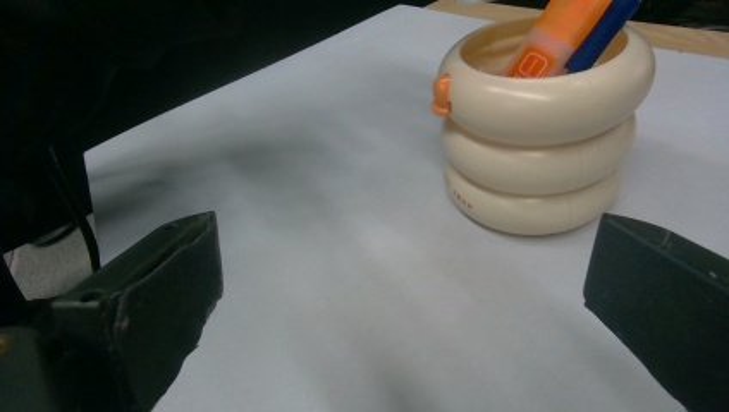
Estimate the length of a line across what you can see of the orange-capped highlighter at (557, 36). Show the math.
True span ≈ 2.6 cm
Opposite edges: (535, 22), (575, 49)
Span in pixels = √((575 - 535)² + (49 - 22)²) = 48 px
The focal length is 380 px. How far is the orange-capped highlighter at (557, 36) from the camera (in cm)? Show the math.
Depth = focal length × true span / span in pixels = 380 × 2.6 / 48 = 20.6 cm
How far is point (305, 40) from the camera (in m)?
0.942
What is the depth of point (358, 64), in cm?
46.8
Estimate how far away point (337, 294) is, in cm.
22.5
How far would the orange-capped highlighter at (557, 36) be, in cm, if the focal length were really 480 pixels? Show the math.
Depth = focal length × true span / span in pixels = 480 × 2.6 / 48 = 26.0 cm
